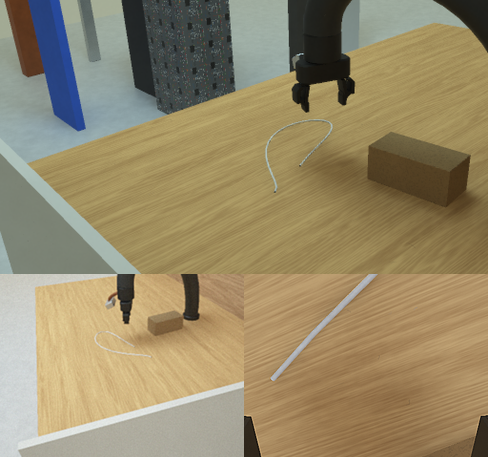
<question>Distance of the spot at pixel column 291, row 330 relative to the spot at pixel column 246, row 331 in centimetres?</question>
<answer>3.1</answer>
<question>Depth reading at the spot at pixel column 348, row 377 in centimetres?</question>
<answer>19.5</answer>
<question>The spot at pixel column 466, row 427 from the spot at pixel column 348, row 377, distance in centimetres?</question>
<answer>10.9</answer>
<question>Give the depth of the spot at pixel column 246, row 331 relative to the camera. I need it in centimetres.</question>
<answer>17.7</answer>
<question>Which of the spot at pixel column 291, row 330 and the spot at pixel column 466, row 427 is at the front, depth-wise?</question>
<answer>spot at pixel column 291, row 330</answer>
